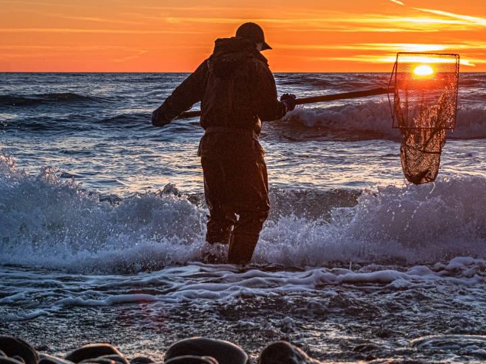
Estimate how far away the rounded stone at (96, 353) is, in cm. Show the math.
Opposite edges: (65, 358), (117, 348)
Actual span ≈ 30.1 cm
Span in the image = √((117 - 65)² + (358 - 348)²) = 53 px
Focal length ≈ 730 px
Depth = focal length · actual span / span in the image = 730 · 30.1 / 53 = 414.6 cm
